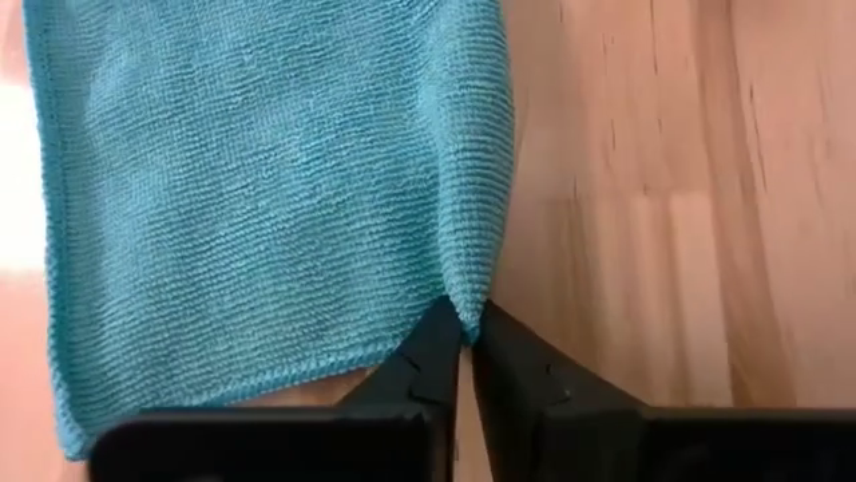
Tell me how much farther the gripper must advance to line up with the towel @ (274, 133). Measure in cm.
2.0 centimeters
Say the move that gets the fingers lined up with the towel @ (274, 133).
[1] right 5.1 centimeters; up 4.4 centimeters [2] left 5.1 centimeters; up 4.4 centimeters [3] left 5.1 centimeters; down 4.4 centimeters [4] right 5.1 centimeters; down 4.4 centimeters
2
